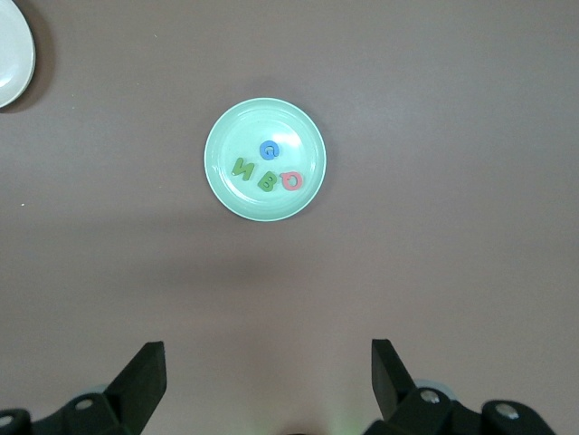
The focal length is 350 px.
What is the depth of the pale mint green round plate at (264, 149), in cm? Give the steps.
Real size ~ 19.7 cm
Opposite edges: (265, 98), (265, 220)
Size in the image = 220 - 98 = 122 px
Distance = focal length * real size / size in the image = 350 * 19.7 / 122 = 56.5 cm
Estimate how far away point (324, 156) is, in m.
0.566
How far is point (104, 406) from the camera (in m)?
0.103
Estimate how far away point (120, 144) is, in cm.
59.2
